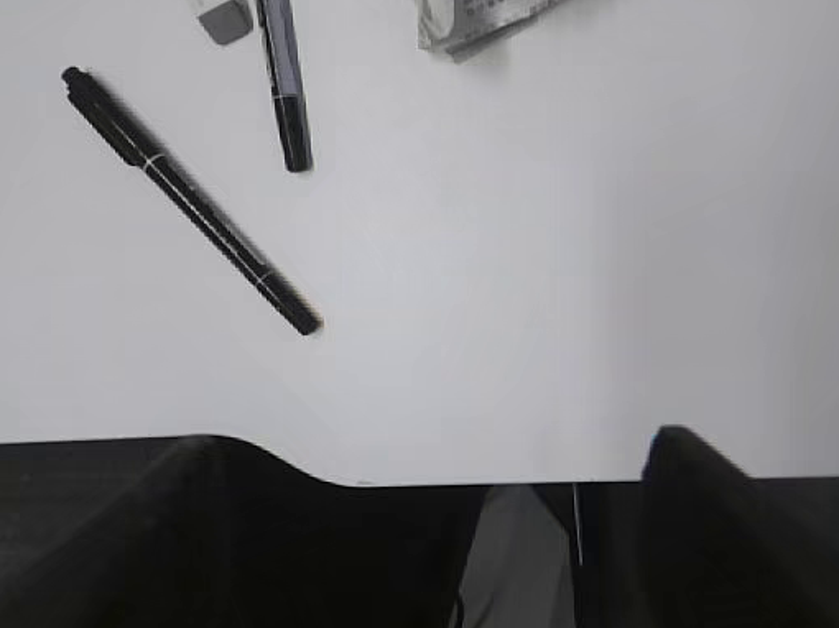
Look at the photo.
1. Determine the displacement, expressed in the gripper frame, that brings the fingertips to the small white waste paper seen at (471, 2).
The hand-frame displacement from the fingertips to the small white waste paper seen at (471, 2) is 1.6 cm to the right, 5.9 cm up and 20.2 cm forward.
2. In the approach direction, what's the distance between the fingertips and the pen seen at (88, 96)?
The remaining forward travel before the fingers are even with the pen seen at (88, 96) is 22.1 cm.
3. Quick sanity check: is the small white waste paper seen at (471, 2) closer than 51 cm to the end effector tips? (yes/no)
Yes
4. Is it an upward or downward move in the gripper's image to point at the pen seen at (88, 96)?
In image space, the end effector points at the pen seen at (88, 96) after moving up.
